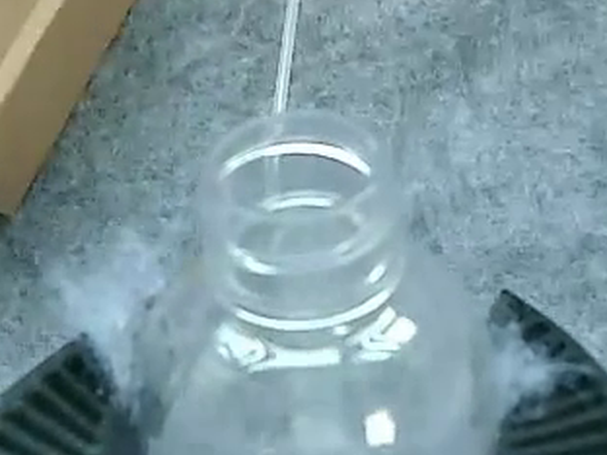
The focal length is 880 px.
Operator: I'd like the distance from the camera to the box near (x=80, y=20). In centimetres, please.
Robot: Roughly 20.1cm from the viewpoint.
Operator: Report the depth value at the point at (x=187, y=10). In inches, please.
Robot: Close to 9.0in.
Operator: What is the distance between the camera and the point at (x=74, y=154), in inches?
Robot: About 8.8in from the camera.
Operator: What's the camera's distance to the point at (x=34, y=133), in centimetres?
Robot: Approximately 20.6cm.
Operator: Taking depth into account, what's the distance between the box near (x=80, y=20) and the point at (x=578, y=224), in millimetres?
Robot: It's about 127mm.
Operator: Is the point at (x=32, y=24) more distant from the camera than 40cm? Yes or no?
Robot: No.
